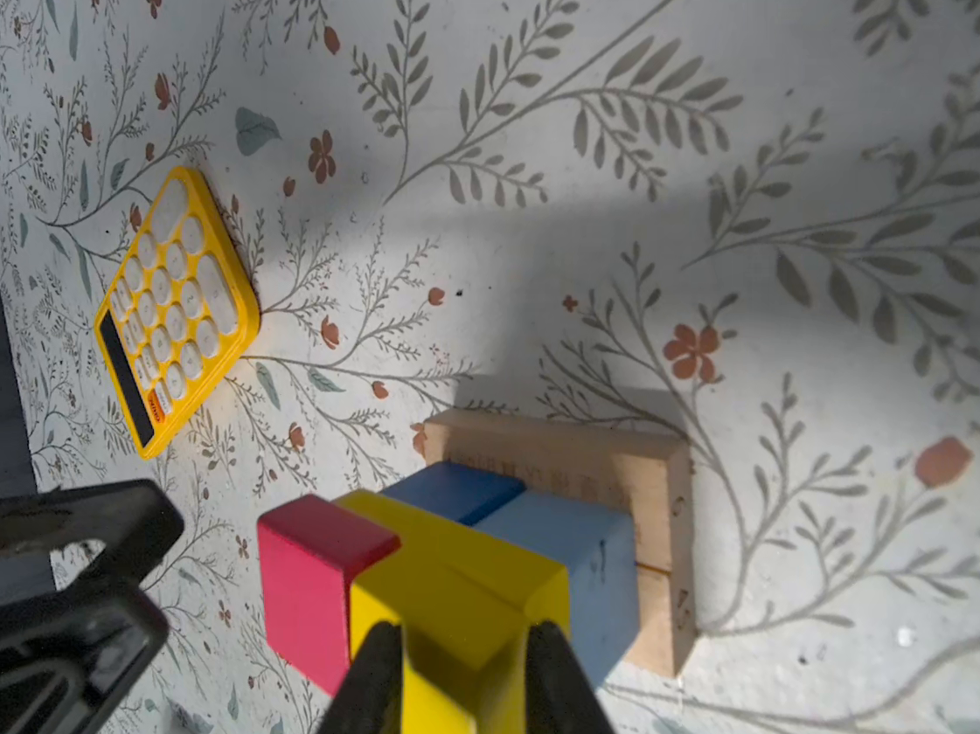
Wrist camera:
From the fingertips, how far forward (along the gripper axis) is the tan bars @ <565, 455>, in centimeters? A rough figure will do.
5 cm

Tell me the gap between the fingertips and the calculator @ <173, 307>. Give it in centimeters. A rough figure will do.
24 cm

Which way must you shift to be aligned with the tan bars @ <565, 455>: left or right?
right

